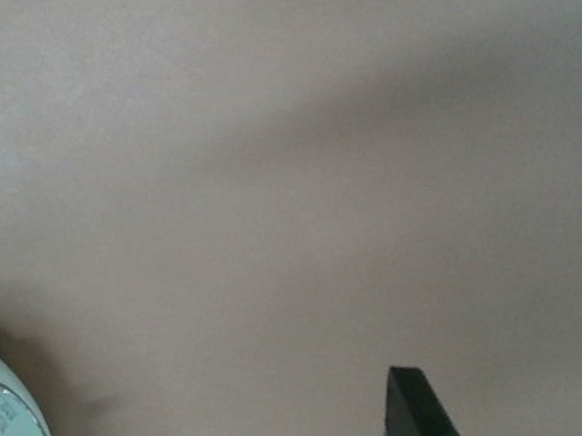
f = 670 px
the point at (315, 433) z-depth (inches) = 19.5
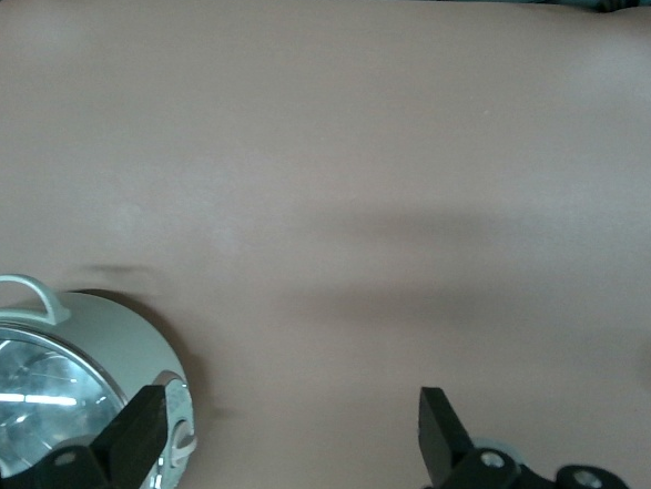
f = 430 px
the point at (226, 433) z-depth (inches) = 18.9
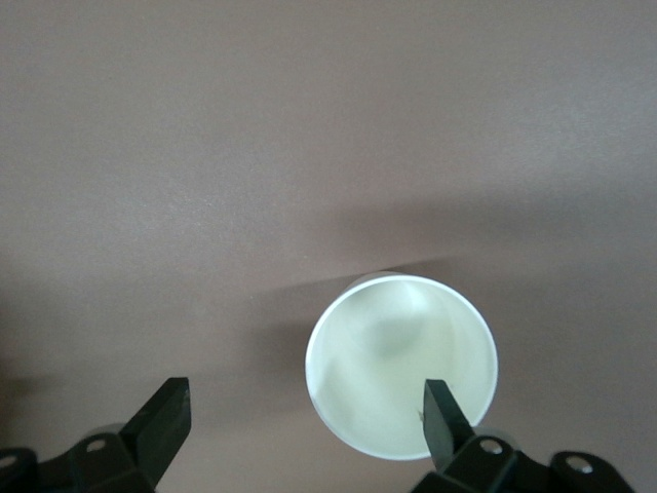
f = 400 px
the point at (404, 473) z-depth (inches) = 9.9
